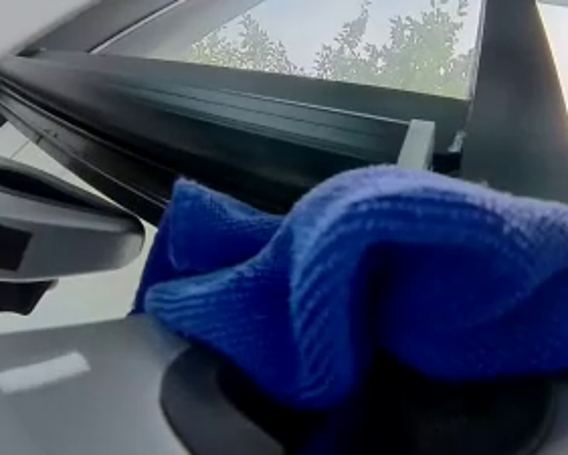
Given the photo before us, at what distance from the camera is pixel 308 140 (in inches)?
5.41

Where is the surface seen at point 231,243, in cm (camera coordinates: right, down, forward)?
(-1.6, 0.5, 10.1)

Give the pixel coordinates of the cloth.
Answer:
(405, 267)

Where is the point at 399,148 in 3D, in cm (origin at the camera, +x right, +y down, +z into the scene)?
(4.9, -3.3, 12.2)

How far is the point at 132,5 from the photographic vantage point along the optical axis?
2.299ft

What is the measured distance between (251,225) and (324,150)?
5.5 cm

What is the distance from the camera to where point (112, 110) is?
8.50 inches

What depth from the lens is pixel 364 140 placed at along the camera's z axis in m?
0.128

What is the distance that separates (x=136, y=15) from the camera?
72.5cm

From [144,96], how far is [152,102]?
1.3 centimetres

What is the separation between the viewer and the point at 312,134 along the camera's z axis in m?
0.138

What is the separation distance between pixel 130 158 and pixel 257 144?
0.364 feet

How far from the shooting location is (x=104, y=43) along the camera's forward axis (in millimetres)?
700

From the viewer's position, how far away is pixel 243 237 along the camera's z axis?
0.099 meters
